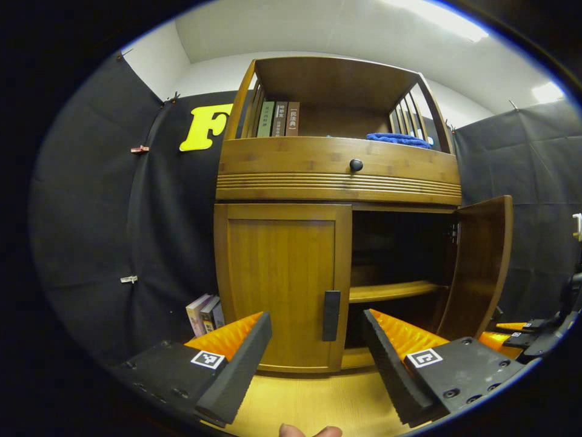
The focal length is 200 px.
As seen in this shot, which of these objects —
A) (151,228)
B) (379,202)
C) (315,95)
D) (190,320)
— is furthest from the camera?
(151,228)

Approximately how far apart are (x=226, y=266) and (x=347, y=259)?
0.803 ft

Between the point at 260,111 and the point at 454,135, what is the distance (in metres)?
1.26

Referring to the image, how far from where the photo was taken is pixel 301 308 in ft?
1.20

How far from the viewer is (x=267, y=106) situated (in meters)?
0.60

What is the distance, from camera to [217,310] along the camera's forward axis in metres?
0.52

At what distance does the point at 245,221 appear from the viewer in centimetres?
37.3

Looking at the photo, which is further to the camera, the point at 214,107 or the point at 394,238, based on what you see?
the point at 214,107

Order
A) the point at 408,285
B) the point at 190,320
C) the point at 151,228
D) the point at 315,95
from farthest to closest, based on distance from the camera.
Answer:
the point at 151,228 → the point at 315,95 → the point at 190,320 → the point at 408,285

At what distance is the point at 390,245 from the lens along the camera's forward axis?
689mm

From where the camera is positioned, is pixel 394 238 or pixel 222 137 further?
pixel 222 137

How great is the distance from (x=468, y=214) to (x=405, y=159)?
0.20 metres

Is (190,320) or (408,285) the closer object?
(408,285)

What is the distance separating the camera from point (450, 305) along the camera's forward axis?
0.975 ft

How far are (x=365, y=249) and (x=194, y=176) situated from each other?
0.82 m

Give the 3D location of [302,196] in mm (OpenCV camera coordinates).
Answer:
(22, -47, 362)

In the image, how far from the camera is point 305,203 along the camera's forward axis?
1.213 feet

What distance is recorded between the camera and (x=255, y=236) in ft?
1.22

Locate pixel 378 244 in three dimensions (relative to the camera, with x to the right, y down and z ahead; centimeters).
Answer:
(33.9, 11.8, 69.4)

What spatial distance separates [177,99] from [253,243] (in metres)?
1.16

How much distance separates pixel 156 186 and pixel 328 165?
852 mm

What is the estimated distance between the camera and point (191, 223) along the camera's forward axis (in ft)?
2.63

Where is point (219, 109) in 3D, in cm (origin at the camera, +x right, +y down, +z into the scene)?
(-39.4, -63.9, 81.8)
